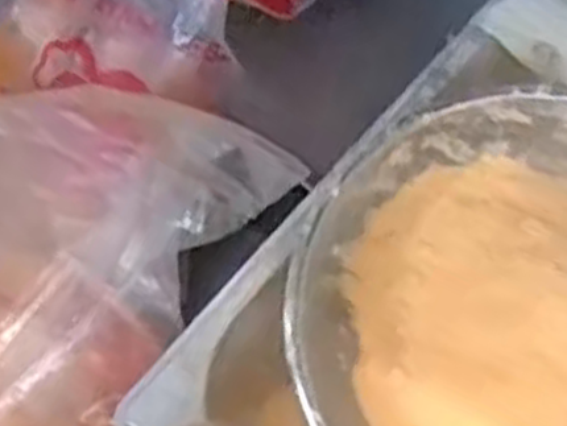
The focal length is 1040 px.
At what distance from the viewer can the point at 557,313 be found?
422 mm

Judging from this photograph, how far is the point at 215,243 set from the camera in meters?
0.47

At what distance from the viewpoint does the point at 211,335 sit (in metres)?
0.42

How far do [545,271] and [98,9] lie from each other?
0.24m

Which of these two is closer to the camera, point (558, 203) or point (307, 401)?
point (307, 401)

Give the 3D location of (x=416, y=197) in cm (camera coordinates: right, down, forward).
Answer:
(6.0, -0.7, 46.8)

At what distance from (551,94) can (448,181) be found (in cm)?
5.9

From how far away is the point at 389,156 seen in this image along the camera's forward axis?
46.0 centimetres

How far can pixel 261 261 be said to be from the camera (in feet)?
1.42

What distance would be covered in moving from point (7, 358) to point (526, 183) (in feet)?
0.81

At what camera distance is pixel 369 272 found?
45.6cm

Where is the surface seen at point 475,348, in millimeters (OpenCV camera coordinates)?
(80, 57, 428)

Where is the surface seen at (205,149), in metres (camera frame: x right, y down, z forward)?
(-0.035, -0.028, 0.474)

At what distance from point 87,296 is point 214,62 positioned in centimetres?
12.3

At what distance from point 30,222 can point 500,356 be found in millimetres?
234

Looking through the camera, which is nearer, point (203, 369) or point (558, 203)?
point (203, 369)

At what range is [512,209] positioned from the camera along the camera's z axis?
45.4 cm

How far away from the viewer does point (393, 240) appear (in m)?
0.46

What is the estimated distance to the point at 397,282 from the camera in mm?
452

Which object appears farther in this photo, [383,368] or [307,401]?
[383,368]

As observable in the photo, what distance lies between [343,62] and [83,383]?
1.501 feet
